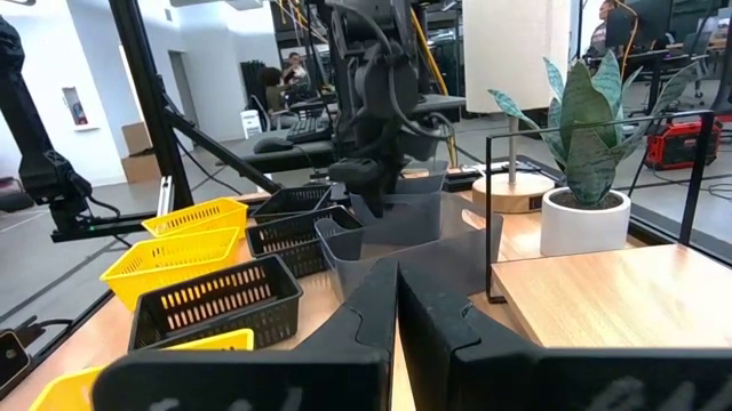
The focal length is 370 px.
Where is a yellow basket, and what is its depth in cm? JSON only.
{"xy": [220, 212], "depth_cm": 66.9}
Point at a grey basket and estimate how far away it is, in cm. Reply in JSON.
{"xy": [448, 256], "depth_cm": 38.8}
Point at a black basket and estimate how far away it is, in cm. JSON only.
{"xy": [245, 296], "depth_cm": 44.4}
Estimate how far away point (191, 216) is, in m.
0.640
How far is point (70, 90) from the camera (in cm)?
353.5
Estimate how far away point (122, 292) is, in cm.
45.8
